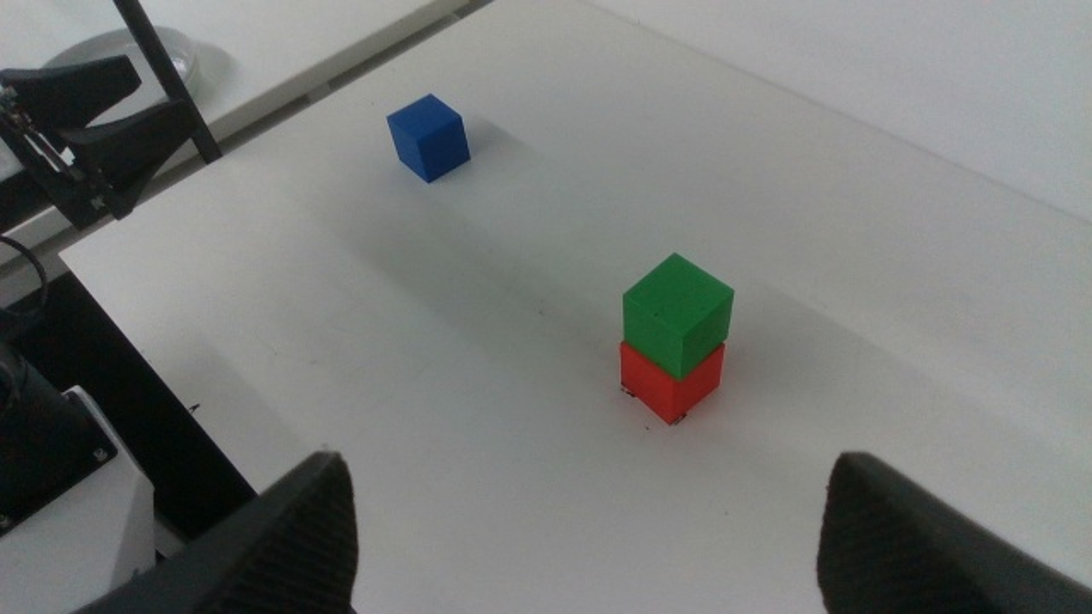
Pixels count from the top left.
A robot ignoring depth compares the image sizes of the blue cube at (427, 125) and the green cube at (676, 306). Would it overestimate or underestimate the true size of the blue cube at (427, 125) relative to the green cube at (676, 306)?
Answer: underestimate
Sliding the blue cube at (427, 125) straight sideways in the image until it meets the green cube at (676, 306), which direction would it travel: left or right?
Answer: right
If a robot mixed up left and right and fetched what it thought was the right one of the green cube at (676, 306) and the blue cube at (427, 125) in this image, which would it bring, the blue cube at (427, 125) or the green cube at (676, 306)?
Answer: the blue cube
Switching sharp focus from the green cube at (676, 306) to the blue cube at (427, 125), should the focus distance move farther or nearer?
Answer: farther
